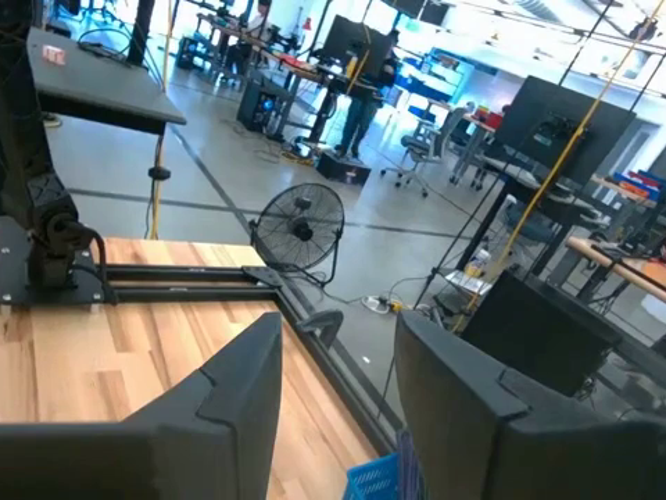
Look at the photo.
What's the distance to the spot at <663, 111> from the camera position?
Answer:
5.02m.
What depth would a depth sensor at the camera report for the spot at <550, 85>?
Answer:
2.70m.
In terms of distance to the camera, which is greater: the spot at <56, 46> or the spot at <88, 90>?
Answer:
The spot at <56, 46>.
Estimate the camera's range to the spot at <53, 396>.
Answer:
0.47m.
Checking: how far is the spot at <322, 288> from my camera right now?
Answer:
2.68m.
How far into the scene is the spot at <60, 132>, counting from the camera?
Answer:
3.07m.
